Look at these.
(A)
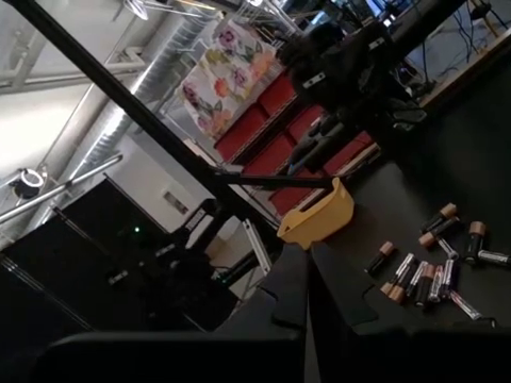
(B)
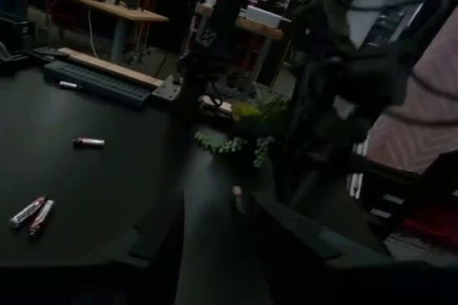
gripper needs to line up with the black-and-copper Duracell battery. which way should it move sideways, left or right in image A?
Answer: Right
